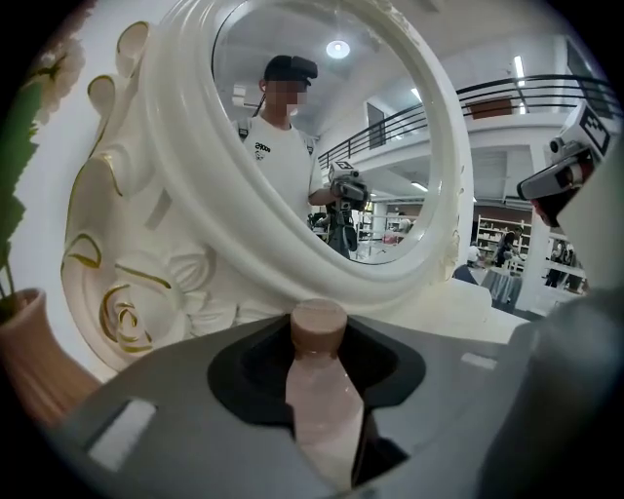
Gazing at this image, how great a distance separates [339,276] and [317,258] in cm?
2.6

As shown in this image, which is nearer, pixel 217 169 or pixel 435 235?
pixel 217 169

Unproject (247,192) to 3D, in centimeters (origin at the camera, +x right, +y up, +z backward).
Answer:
(-3.7, 3.2, -7.6)

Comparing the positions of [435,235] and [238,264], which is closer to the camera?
[238,264]

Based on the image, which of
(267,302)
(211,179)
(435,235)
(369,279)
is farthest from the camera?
(435,235)

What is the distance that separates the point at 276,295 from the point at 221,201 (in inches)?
2.72

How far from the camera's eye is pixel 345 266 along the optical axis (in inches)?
4.52

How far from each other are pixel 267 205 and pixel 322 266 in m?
0.056

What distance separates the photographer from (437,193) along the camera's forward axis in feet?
0.826

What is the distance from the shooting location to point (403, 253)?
20.7 centimetres

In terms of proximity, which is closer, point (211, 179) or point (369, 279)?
point (211, 179)

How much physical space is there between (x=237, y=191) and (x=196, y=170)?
1.02 inches

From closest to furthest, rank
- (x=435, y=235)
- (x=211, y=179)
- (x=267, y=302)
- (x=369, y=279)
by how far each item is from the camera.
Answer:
(x=211, y=179), (x=267, y=302), (x=369, y=279), (x=435, y=235)

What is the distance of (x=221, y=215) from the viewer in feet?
0.236

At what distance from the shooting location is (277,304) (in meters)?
0.103

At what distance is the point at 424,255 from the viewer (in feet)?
0.690

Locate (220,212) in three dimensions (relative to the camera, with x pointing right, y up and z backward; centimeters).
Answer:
(-5.0, 1.9, -7.2)

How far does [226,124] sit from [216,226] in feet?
0.201

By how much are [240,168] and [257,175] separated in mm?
11

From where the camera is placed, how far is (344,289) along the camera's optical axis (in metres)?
0.115

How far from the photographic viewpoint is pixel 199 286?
7.4 cm

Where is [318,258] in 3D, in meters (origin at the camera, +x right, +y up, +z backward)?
(0.004, -0.007, -0.104)

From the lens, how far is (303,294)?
0.106m
